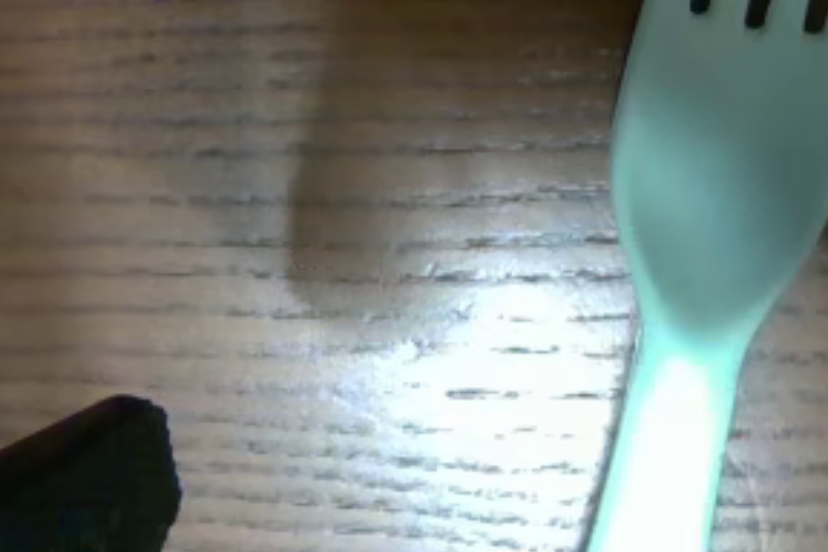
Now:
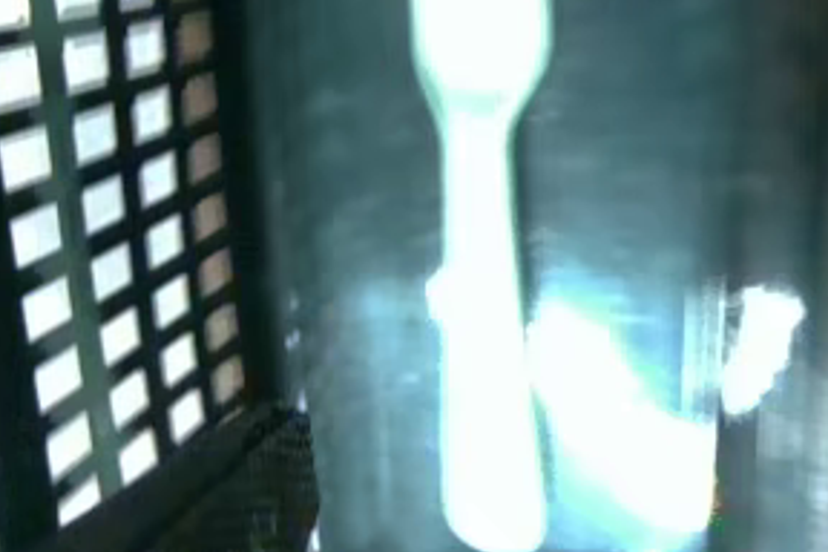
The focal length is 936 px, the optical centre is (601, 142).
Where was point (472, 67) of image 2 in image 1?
out of view
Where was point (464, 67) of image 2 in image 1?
out of view
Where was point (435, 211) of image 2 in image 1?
out of view
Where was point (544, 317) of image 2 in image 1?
out of view
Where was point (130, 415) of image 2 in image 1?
out of view
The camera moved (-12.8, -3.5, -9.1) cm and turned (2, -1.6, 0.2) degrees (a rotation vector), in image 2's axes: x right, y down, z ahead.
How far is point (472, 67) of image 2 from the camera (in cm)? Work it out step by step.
Same point in image 1: out of view, so can't triangulate
Depth ≈ 20.4 cm
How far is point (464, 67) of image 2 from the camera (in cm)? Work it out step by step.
Same point in image 1: out of view, so can't triangulate
Depth ≈ 20.4 cm
